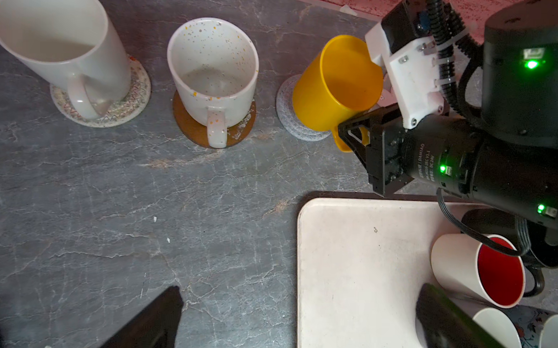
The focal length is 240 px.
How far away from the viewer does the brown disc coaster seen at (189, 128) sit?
Approximately 32 centimeters.
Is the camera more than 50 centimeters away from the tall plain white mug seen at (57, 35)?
No.
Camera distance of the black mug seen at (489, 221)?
Approximately 35 centimeters.
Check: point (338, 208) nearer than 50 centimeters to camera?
Yes.
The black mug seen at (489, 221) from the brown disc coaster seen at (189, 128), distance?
Approximately 46 centimeters.
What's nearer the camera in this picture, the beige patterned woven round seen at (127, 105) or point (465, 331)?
Point (465, 331).
